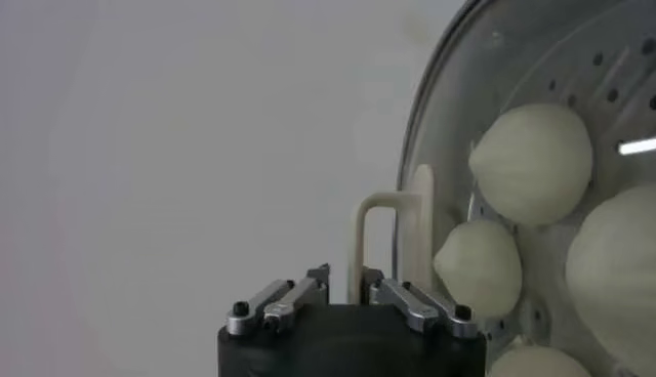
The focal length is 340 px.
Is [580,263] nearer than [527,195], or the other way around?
[580,263]

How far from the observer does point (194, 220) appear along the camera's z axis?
49.9 centimetres

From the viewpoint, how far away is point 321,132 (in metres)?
0.486

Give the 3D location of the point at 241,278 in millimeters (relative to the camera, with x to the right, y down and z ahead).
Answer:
(-130, 130, 496)

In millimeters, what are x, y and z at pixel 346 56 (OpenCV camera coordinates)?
(26, -197, 498)

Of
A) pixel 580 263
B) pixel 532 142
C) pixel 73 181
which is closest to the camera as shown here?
pixel 580 263

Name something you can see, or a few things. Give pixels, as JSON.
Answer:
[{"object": "cream bar handle", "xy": [359, 240]}]

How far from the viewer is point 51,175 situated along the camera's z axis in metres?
0.465

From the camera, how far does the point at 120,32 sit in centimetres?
48.7

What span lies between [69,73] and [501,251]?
586 mm

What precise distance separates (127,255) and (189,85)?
10.29 inches

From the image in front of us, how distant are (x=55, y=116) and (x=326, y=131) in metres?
0.381

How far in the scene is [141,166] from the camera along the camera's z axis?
47.8 centimetres

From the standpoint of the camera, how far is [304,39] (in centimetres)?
49.9

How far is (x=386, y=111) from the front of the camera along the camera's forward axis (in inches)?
19.37

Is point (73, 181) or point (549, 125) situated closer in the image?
point (549, 125)

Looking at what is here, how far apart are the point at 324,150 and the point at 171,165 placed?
8.72 inches

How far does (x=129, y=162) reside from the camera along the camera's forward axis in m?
0.476
